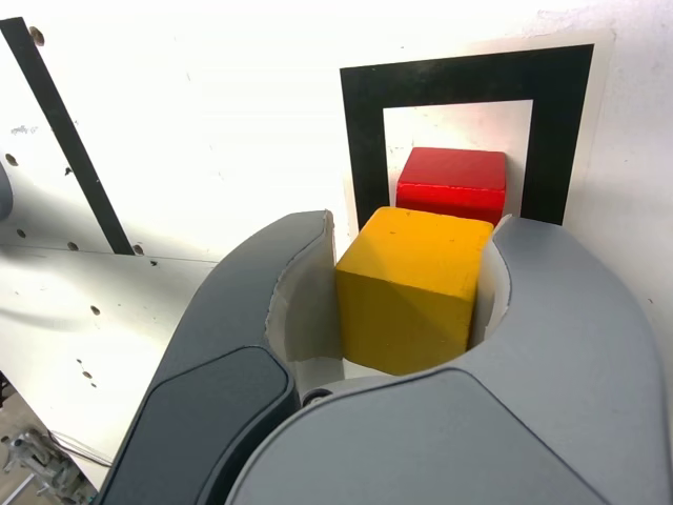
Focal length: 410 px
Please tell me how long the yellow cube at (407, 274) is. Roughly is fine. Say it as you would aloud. five centimetres
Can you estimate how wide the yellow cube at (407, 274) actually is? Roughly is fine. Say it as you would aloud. four centimetres
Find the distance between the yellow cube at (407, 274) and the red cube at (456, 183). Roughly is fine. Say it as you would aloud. six centimetres
